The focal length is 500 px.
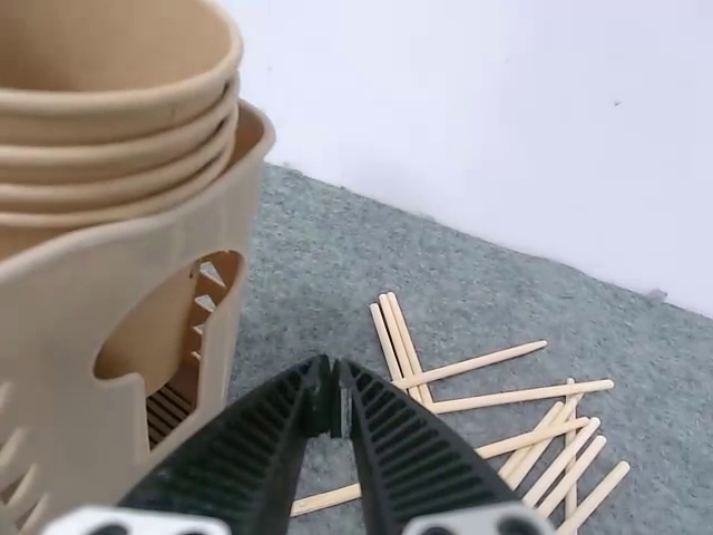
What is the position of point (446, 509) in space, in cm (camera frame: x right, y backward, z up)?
(1.5, -8.0, -3.9)

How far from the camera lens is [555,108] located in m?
0.359

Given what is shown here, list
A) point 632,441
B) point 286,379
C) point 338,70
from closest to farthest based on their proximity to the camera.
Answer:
point 286,379, point 632,441, point 338,70

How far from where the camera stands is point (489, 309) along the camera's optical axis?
364 millimetres

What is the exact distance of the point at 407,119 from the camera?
1.275ft

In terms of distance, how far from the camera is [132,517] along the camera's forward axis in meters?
0.072

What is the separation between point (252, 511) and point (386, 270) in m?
0.297

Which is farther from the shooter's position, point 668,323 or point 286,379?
point 668,323

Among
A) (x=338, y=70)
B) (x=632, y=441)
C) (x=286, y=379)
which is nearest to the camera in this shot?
(x=286, y=379)

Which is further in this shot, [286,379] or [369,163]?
[369,163]

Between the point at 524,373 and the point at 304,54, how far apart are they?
273 mm

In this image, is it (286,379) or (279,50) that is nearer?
(286,379)

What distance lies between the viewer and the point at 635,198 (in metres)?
0.386

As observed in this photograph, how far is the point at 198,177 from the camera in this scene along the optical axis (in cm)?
12.3

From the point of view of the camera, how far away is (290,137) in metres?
0.418

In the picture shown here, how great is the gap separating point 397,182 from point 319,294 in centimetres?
13.9

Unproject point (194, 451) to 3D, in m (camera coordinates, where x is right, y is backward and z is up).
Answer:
(-0.029, -0.092, -0.034)

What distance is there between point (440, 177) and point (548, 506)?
0.250 meters

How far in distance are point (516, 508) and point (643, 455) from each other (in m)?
0.268

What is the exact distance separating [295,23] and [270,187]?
0.406ft

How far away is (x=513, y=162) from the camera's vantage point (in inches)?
15.39

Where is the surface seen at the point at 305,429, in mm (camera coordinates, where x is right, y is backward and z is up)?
(-11, -114, -37)

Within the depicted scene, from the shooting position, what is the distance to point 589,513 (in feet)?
0.844
